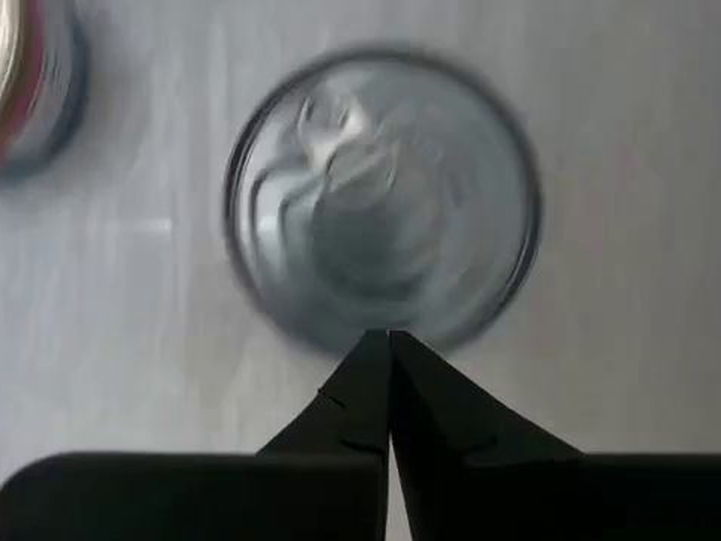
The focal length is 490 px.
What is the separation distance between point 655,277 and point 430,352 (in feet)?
0.401

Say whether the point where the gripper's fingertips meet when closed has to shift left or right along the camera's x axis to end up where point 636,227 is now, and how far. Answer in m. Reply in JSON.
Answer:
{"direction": "right", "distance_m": 0.090}

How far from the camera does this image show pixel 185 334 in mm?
163

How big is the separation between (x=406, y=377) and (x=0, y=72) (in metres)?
0.117

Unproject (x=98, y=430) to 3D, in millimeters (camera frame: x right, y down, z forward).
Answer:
(-90, 55, 163)

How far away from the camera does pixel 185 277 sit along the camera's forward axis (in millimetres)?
161

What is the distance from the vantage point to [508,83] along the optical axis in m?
0.164

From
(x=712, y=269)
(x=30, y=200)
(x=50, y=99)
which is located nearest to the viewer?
(x=50, y=99)

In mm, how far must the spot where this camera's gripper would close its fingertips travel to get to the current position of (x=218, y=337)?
77

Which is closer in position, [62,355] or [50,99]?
[50,99]

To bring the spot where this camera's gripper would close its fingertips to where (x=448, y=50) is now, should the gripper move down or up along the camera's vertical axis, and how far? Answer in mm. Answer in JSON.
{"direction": "up", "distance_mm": 93}

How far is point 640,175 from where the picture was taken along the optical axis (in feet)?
0.559

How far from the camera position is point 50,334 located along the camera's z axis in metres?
0.159

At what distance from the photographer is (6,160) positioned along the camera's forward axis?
0.411ft

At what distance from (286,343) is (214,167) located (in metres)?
0.063

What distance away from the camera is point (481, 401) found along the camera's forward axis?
73 millimetres

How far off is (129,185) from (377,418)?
128 millimetres

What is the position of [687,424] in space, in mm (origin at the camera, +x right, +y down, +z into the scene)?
(119, 56, 180)

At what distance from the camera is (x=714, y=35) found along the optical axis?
168mm

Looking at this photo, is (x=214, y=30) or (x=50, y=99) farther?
(x=214, y=30)

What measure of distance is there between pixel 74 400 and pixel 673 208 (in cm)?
21.8

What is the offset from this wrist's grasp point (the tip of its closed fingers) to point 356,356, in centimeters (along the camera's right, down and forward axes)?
(-0.7, -0.4, -1.9)

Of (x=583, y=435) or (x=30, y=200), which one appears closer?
(x=30, y=200)

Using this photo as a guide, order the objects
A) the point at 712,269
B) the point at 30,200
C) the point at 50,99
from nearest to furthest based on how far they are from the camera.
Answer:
the point at 50,99 → the point at 30,200 → the point at 712,269

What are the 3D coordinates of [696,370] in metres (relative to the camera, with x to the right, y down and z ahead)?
(0.121, 0.036, 0.179)

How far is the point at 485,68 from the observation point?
0.163 m

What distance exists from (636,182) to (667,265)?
32 mm
